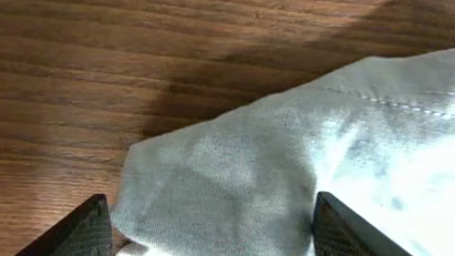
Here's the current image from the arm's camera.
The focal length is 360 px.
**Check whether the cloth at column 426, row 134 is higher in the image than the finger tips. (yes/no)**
Yes.

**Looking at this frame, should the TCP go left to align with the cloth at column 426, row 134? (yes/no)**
No

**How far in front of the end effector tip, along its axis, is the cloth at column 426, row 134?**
Approx. 17 millimetres.

